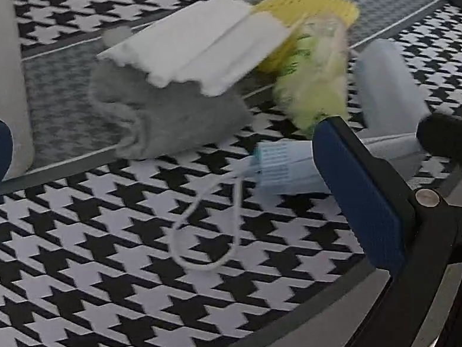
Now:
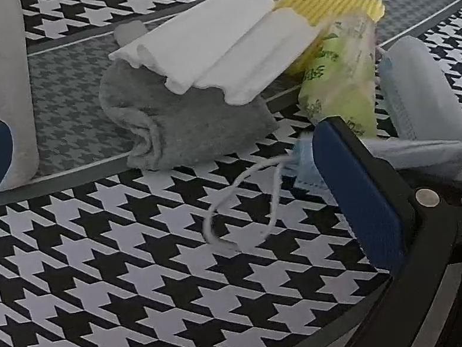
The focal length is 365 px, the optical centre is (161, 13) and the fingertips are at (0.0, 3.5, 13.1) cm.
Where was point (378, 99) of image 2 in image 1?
[351, 94]
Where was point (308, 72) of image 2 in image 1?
[282, 69]
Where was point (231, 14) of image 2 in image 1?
[210, 17]
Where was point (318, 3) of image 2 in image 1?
[294, 7]
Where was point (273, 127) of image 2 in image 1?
[249, 119]
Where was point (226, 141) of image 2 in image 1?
[205, 131]
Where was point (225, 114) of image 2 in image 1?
[204, 107]
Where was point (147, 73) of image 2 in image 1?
[132, 71]
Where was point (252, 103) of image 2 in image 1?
[227, 95]
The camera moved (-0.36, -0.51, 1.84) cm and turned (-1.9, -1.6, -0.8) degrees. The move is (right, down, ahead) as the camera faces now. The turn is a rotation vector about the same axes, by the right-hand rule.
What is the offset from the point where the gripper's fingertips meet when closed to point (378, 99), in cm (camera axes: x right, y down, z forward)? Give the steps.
Match in image 1: (351, 94)
Lens distortion: too large to triangulate
Depth by eye ≈ 19.2 cm
Right of the camera ≈ 13.4 cm
Down from the camera ≈ 5.3 cm
Offset = (right, down, depth) - fingertips = (13.4, 5.3, 19.2) - (0.0, 3.5, 13.1) = (13.4, 1.8, 6.1) cm
If I closed now, would that point be between the fingertips? no
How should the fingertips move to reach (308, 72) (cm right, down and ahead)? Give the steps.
Match in image 1: (282, 69)
Lens distortion: too large to triangulate
Depth by eye ≈ 20.0 cm
Right of the camera ≈ 8.6 cm
Down from the camera ≈ 3.5 cm
Offset = (right, down, depth) - fingertips = (8.6, 3.5, 20.0) - (0.0, 3.5, 13.1) = (8.6, 0.0, 6.9) cm
If I closed now, would that point be between the fingertips? no
